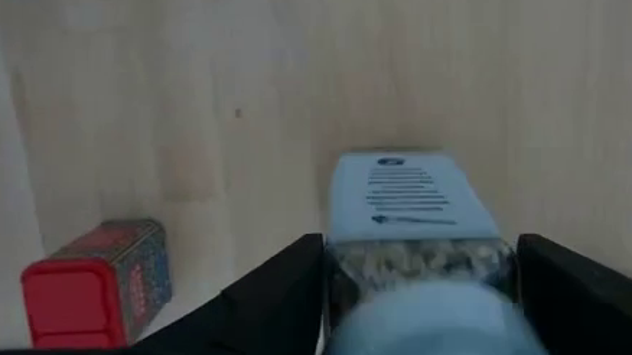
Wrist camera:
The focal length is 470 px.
Taking 30 centimeters as the threshold, is pixel (x=533, y=222) beyond it from the camera? Reply YES or NO. -> NO
what is distance of pixel (x=65, y=217) to the camera
Reply in plain English. -> Looks like 35.0 centimeters.
Which object lies further away from the lens, pixel (x=68, y=234) or pixel (x=436, y=316)? Reply in plain English. -> I think pixel (x=68, y=234).
Give the depth of pixel (x=104, y=246) relative to the camera. Reply in plain English. -> That's 29.6 centimeters.
How far would I have to move to get from pixel (x=533, y=222) to pixel (x=104, y=246) in a straight line? Reply in plain English. -> I get 24.2 centimeters.
How far is pixel (x=15, y=341) from where the picture was taken? Reply in plain English. -> 37.3 centimeters.
What's the distance between pixel (x=259, y=341) and pixel (x=15, y=341)? Reply in plain English. -> I get 38.4 centimeters.
